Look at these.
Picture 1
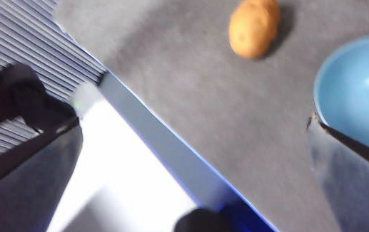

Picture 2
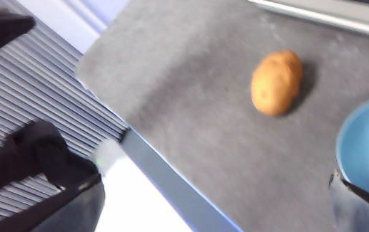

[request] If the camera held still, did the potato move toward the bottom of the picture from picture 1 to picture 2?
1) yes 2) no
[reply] 1)
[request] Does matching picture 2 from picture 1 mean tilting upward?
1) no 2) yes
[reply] 2)
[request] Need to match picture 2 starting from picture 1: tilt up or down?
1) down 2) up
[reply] 2)
